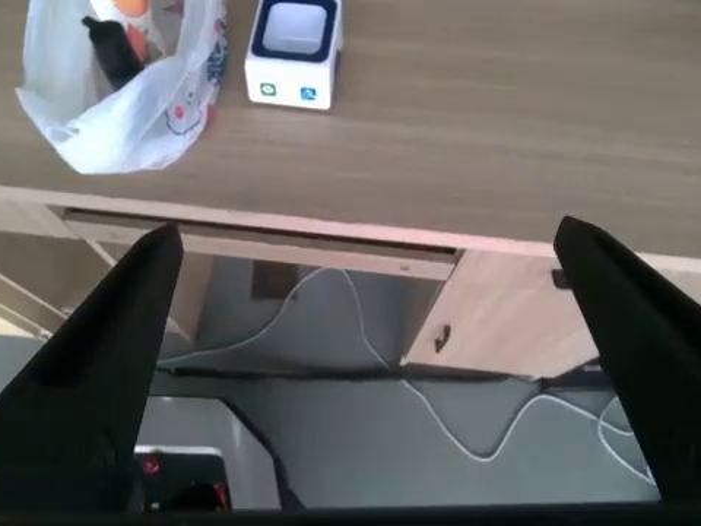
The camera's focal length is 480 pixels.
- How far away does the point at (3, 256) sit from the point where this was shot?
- 85.1 cm
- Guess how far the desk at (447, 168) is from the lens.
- 49.0 cm
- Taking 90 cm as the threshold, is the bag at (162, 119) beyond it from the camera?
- No
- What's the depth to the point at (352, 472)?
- 99.4 cm
